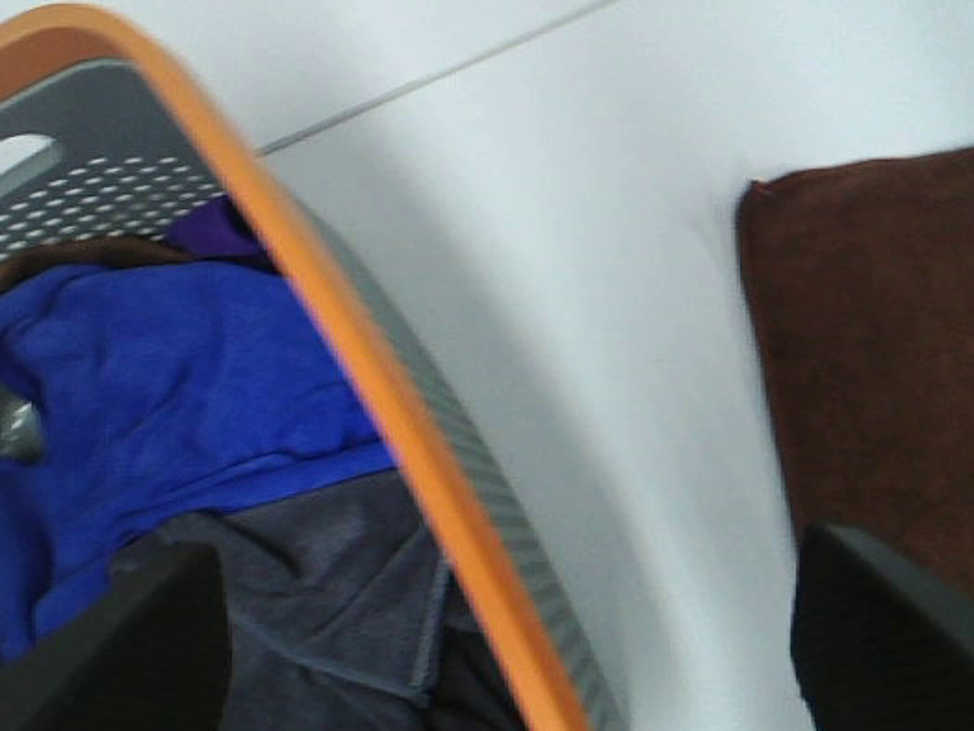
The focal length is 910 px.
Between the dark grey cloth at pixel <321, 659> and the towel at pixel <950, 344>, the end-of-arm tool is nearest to the dark grey cloth.
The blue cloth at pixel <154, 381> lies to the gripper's left.
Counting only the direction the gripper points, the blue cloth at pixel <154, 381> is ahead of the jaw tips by 30.8 centimeters.
